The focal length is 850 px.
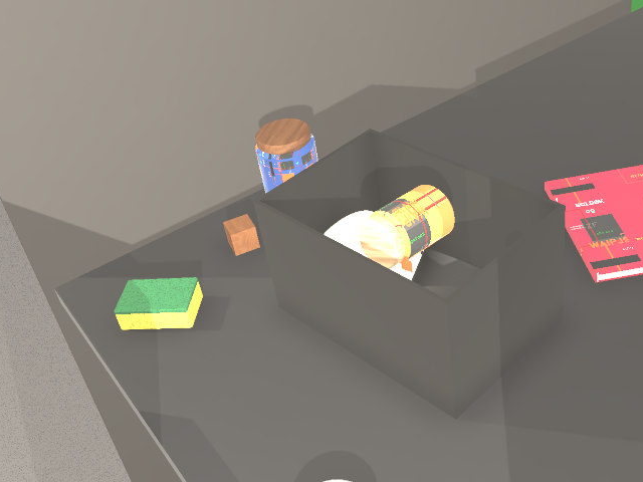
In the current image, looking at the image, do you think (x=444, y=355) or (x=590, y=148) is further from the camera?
(x=590, y=148)

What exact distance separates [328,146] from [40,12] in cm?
52.4

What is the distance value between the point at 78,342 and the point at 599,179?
827 millimetres

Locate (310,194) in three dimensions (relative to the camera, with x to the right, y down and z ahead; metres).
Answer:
(-0.013, -0.059, 1.067)

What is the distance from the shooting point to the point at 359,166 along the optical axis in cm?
111.0

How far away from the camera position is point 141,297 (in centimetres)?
111.6

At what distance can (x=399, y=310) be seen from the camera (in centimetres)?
89.0

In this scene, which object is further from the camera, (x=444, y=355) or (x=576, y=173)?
(x=576, y=173)

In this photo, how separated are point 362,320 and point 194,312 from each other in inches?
10.27

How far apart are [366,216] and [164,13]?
15.86 inches

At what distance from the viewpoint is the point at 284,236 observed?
997mm

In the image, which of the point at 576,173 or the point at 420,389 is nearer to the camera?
the point at 420,389

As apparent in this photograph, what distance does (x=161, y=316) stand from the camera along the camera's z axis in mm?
1098

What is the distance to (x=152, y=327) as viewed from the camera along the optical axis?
3.648 feet

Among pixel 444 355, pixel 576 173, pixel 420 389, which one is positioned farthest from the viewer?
pixel 576 173

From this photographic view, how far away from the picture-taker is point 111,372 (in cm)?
106.9

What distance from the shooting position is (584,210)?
1156 mm

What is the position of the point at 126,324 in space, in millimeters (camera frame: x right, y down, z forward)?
(-254, 109, 1114)

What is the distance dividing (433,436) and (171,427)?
30.0 cm

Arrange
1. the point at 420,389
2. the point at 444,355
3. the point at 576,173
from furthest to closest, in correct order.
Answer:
the point at 576,173, the point at 420,389, the point at 444,355

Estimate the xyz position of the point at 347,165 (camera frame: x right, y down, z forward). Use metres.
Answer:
(0.033, -0.098, 1.093)

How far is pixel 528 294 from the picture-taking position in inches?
36.63

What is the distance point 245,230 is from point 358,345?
283 mm
